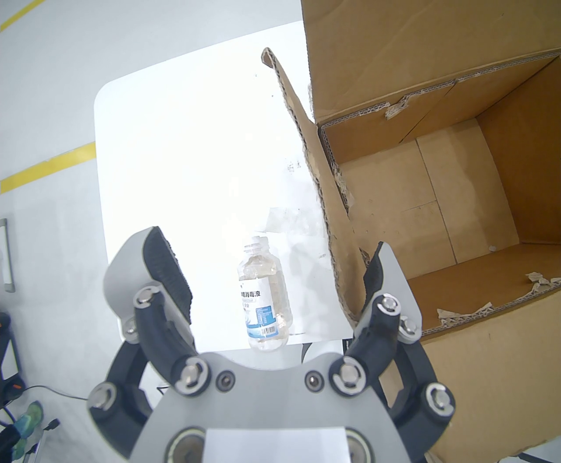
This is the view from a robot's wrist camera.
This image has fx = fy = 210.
Checking: how far is point (416,313) from my camera right now? Roughly is fine. Tell me briefly.

The estimated depth of point (416,313) from the camera is 0.09 m.

What's the z-distance of point (286,361) from the camera? Roughly is fine. Tell me briefly.

The depth of point (286,361) is 0.98 m.

Distance between point (286,361) and point (476,317) please
Roughly is fine. Tell me briefly.

Straight-line distance, point (286,361) to point (476,317): 0.95 m.

Distance of point (155,62) from camera < 0.55 m?

no

